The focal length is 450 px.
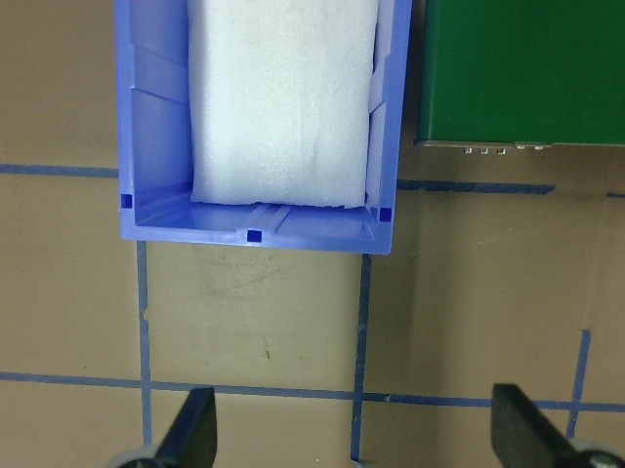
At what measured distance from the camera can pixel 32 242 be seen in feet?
1.594

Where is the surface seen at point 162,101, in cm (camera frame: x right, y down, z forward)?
(-12.5, -11.0, 37.0)

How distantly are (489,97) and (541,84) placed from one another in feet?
0.139

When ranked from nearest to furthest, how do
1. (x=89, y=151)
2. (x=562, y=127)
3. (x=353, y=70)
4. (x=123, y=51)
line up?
(x=123, y=51), (x=562, y=127), (x=353, y=70), (x=89, y=151)

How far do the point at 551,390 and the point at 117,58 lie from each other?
1.734 feet

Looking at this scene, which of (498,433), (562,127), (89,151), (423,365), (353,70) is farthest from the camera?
(423,365)

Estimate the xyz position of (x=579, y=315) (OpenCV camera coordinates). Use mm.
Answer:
(281, 85, 481)

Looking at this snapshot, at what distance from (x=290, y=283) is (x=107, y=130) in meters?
0.244

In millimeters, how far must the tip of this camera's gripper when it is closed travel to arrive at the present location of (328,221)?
240

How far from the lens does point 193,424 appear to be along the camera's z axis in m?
0.122

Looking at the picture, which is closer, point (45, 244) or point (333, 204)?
point (333, 204)

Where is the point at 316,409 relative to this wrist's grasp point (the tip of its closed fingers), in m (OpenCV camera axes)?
(-0.010, 0.140, 0.352)

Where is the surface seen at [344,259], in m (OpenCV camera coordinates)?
(0.031, 0.026, 0.478)

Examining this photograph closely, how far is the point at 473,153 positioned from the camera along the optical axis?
45.2 centimetres

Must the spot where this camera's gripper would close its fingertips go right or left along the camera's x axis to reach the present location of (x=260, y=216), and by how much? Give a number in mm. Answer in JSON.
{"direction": "left", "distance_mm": 60}

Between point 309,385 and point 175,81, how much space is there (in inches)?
13.48

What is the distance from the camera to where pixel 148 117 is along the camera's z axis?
34.8 centimetres

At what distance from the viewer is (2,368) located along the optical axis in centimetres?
51.6

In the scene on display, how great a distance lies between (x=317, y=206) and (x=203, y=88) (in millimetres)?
151

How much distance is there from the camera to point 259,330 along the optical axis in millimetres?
496

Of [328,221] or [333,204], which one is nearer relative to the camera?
[328,221]

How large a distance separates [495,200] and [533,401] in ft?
0.760

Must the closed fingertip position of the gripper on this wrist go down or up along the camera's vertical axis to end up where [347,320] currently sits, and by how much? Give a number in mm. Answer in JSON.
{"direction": "down", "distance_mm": 34}

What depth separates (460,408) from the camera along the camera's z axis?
506 mm

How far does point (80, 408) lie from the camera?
52.2 cm

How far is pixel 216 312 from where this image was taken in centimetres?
49.4

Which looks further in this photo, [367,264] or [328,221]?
[367,264]
